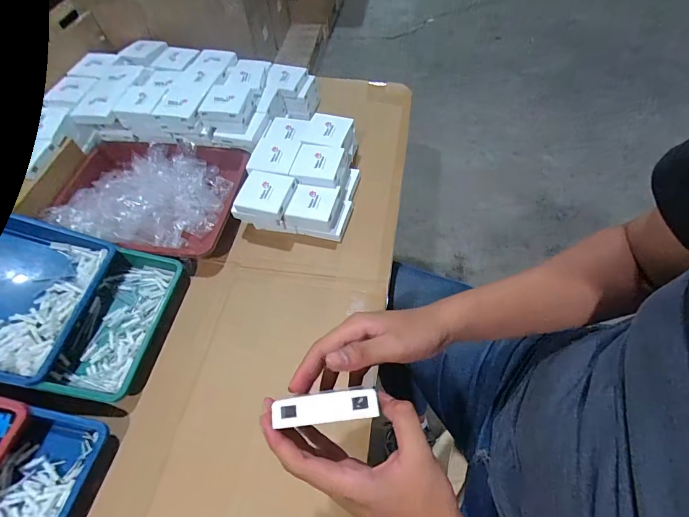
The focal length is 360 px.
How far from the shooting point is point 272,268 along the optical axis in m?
0.65

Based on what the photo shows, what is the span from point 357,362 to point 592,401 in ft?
0.63

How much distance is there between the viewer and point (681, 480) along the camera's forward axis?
205 mm

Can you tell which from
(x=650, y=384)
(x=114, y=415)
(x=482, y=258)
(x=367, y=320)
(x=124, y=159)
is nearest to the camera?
(x=650, y=384)

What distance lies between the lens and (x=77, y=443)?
501 millimetres

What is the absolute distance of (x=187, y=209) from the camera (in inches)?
27.80

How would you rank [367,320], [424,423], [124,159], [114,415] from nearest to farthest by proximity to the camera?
1. [367,320]
2. [114,415]
3. [124,159]
4. [424,423]

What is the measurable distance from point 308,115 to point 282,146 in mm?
198

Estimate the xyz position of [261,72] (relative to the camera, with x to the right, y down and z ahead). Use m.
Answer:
(-0.178, -0.400, 0.784)

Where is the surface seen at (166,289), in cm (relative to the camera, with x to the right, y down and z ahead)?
(-30.5, 5.3, 62.3)

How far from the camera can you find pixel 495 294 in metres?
0.37

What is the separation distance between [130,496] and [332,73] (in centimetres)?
244.4

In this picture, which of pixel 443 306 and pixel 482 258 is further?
pixel 482 258

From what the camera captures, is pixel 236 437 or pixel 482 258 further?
pixel 482 258

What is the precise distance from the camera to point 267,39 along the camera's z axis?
2.01 meters

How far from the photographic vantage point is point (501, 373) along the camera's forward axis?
468mm

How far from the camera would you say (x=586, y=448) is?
0.28 m

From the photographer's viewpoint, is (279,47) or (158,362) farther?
(279,47)

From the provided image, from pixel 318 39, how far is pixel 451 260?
1536mm

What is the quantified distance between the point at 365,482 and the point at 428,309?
16.3cm

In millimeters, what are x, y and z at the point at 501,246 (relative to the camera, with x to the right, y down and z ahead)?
(655, -50, 1515)

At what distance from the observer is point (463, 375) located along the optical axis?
1.676 ft

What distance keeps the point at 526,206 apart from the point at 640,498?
1595 mm
